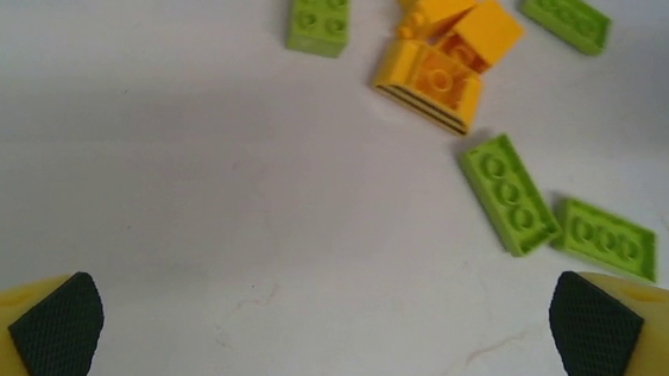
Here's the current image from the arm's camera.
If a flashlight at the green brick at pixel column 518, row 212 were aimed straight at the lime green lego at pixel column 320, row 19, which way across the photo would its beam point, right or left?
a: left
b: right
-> a: left
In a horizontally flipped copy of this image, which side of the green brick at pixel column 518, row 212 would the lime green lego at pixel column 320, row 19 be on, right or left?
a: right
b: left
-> a: right
